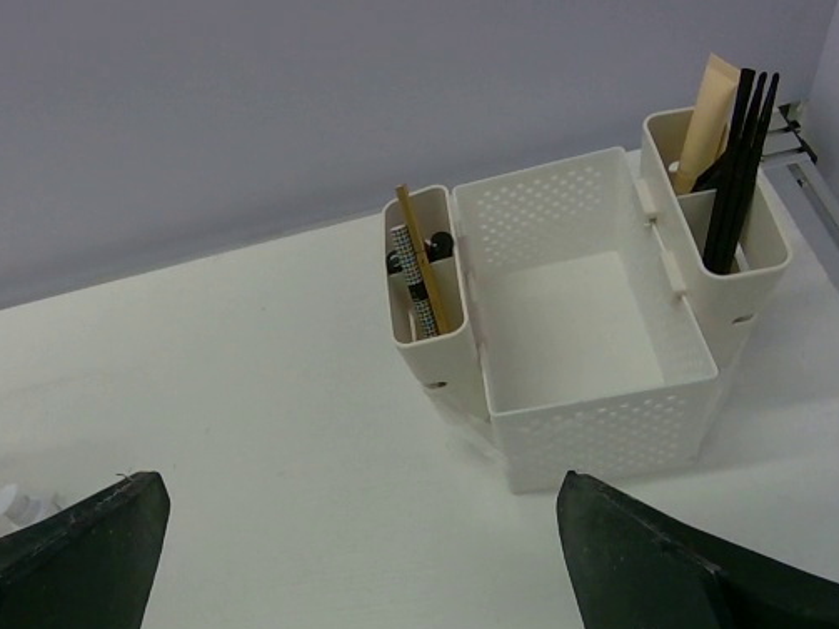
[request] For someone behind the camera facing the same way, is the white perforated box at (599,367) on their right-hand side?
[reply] yes
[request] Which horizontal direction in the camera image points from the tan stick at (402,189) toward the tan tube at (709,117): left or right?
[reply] right
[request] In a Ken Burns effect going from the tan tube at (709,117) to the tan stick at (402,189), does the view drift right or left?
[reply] left
